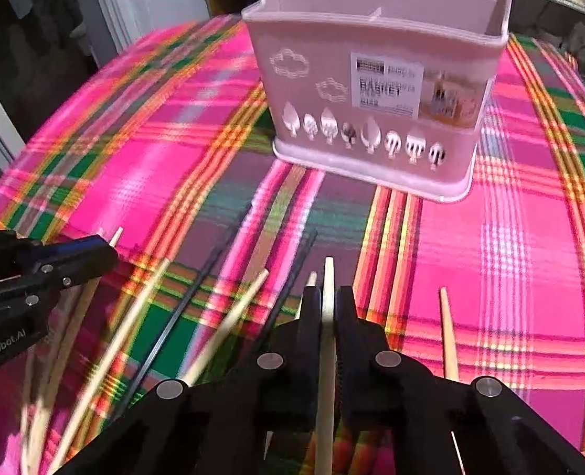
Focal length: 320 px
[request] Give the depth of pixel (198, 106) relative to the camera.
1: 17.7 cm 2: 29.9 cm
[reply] 2
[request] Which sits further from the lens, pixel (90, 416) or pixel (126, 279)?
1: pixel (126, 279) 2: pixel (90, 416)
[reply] 1
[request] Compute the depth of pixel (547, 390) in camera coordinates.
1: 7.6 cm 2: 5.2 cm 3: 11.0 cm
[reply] 3
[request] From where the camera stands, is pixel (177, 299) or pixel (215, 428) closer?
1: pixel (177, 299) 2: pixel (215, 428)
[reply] 2
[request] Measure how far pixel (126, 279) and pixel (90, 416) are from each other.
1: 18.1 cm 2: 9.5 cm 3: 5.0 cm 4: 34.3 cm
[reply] 2
